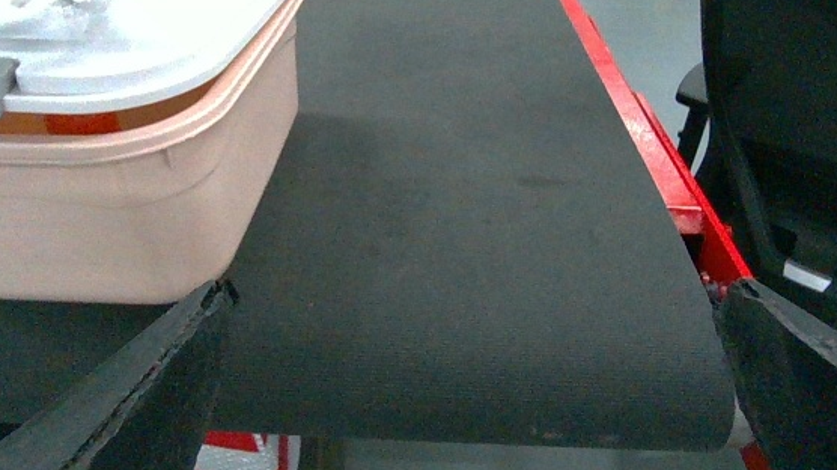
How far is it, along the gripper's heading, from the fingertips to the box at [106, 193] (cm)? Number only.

18.2

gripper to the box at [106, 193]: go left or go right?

left

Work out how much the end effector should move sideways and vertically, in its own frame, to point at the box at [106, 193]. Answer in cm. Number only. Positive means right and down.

-17.4, 10.1

